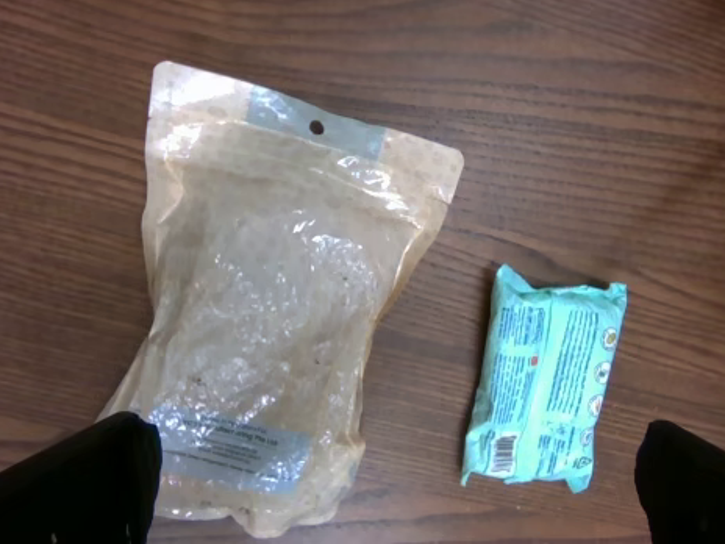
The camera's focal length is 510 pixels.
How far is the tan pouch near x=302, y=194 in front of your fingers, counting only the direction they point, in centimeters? 16.9 cm
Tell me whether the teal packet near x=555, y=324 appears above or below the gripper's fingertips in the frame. Above
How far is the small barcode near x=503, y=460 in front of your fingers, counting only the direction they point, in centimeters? 13.9 cm
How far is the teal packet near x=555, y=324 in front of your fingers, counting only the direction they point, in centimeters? 16.2 cm
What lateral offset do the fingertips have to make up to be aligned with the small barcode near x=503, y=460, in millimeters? Right by 64 mm
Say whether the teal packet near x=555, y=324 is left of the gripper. Nope
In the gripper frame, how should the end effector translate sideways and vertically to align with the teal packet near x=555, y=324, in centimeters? Right by 8.9 cm, down by 7.8 cm
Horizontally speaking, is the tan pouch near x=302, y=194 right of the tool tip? Nope
